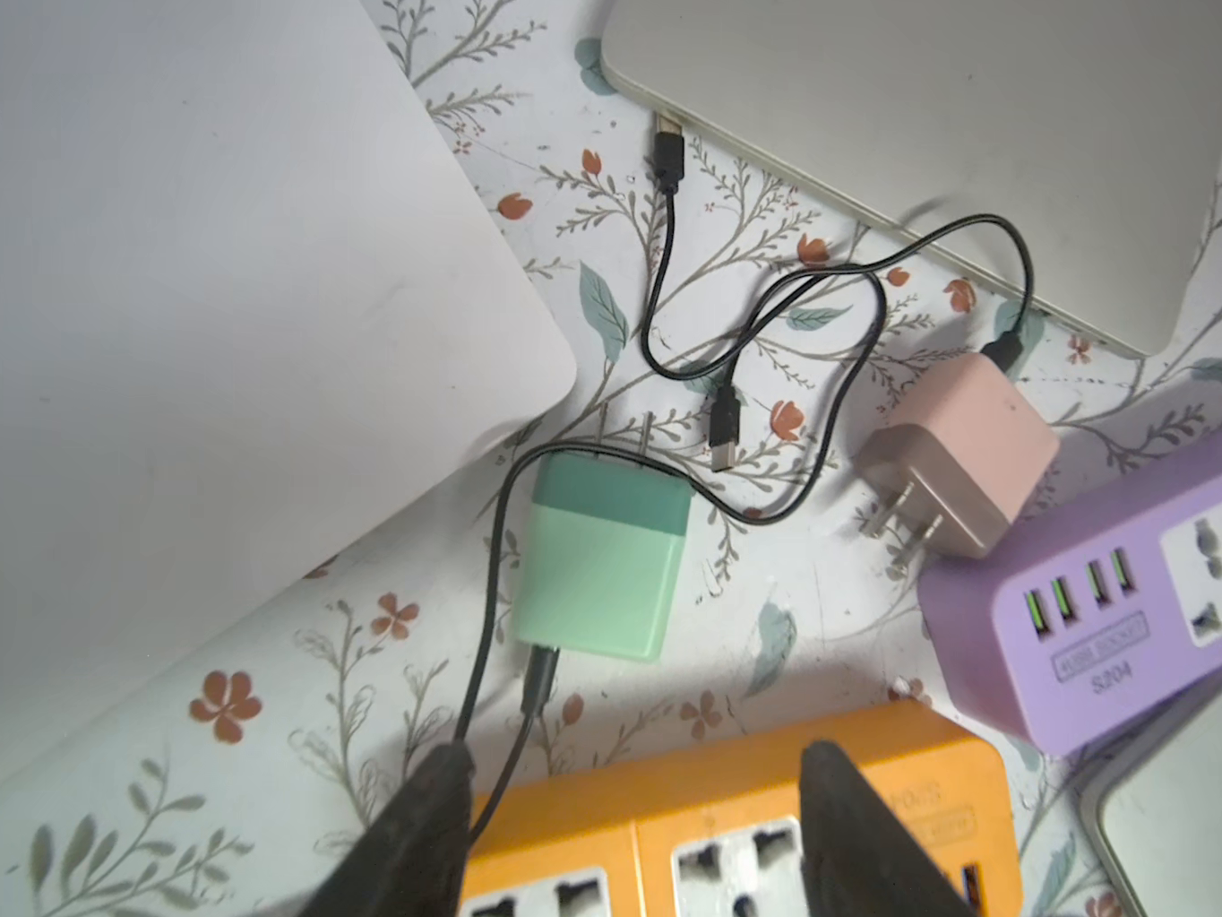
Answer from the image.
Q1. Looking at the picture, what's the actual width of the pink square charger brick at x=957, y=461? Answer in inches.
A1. ~1.9 inches

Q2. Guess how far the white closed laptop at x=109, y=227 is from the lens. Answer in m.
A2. ~0.142 meters

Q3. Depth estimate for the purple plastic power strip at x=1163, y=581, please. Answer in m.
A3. ~0.174 meters

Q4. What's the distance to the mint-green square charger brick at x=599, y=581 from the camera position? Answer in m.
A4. ~0.154 meters

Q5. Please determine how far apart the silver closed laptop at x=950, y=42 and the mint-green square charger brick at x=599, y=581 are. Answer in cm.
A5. ~18.4 centimeters

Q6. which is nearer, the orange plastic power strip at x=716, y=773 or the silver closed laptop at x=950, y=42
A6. the orange plastic power strip

